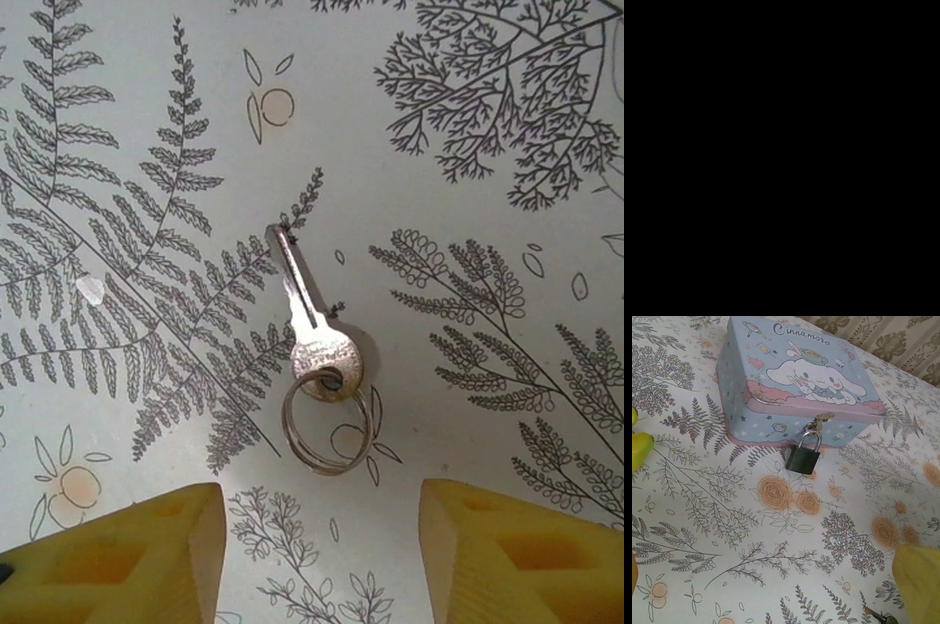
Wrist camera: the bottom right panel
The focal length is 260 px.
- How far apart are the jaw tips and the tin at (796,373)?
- Looks like 0.220 m.
